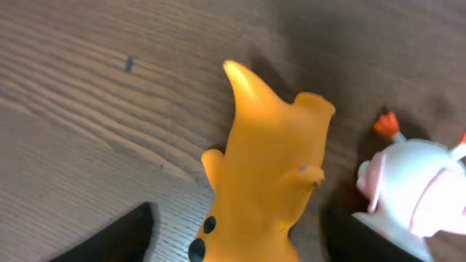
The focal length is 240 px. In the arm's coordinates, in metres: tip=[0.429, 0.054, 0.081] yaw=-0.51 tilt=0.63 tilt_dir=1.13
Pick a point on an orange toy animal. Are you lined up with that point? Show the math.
Orange toy animal: at (266, 175)
Spot straight below the gripper: (236, 204)
Error right in the image ~ 0.016 m
Error up in the image ~ 0.016 m
Image right, in the arm's axes = (cos(yaw), sin(yaw)) = (cos(-0.51), sin(-0.51)) = (0.873, -0.488)
Image up, in the arm's axes = (-sin(yaw), cos(yaw)) = (0.488, 0.873)
Move = error right * image right + error up * image up = 0.016 * (0.873, -0.488) + 0.016 * (0.488, 0.873) = (0.022, 0.006) m
Goal = tip + move = (0.429, 0.054) + (0.022, 0.006) = (0.451, 0.060) m
Length of the move = sqrt(0.022**2 + 0.006**2) = 0.023 m
Lined up (within 0.02 m)? 0.023 >= 0.02, so no
